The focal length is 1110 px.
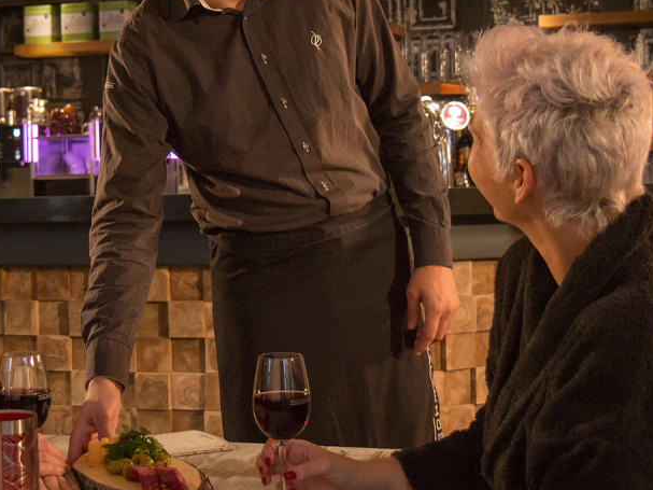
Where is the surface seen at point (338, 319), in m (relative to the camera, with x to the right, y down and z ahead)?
(0.02, 0.14, 2.12)

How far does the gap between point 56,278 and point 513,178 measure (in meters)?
1.99

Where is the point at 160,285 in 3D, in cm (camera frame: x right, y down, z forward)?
(-47, 12, 313)

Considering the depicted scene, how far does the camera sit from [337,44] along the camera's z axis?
2179 mm

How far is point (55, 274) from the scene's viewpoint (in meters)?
3.19

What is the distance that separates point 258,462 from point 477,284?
184 centimetres

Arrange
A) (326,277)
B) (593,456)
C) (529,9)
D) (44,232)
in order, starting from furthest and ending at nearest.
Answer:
1. (529,9)
2. (44,232)
3. (326,277)
4. (593,456)

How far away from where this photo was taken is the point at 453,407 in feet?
10.4

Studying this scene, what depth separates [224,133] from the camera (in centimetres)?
213

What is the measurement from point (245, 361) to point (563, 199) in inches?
35.3

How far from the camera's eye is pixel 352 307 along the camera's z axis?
2128 mm

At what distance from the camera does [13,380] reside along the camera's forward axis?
4.89 ft

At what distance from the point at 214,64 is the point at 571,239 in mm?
928

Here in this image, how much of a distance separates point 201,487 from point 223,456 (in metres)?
0.30

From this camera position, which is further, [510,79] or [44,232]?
[44,232]

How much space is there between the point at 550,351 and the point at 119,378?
747 millimetres

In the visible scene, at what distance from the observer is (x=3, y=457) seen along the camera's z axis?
1.17 meters

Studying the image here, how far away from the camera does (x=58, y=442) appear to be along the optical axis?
181 centimetres

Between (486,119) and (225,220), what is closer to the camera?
(486,119)

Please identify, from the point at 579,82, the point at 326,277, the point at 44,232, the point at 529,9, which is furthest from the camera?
the point at 529,9

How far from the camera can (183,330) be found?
3.10 meters

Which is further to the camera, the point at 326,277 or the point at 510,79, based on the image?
the point at 326,277

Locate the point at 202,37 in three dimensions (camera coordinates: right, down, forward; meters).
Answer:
(-0.24, -0.41, 2.16)
